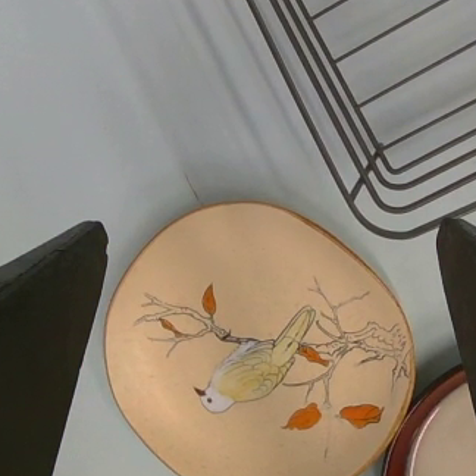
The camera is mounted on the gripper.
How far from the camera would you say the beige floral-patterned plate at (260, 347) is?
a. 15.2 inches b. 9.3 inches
a
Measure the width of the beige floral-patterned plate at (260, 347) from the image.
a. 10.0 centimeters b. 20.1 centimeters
b
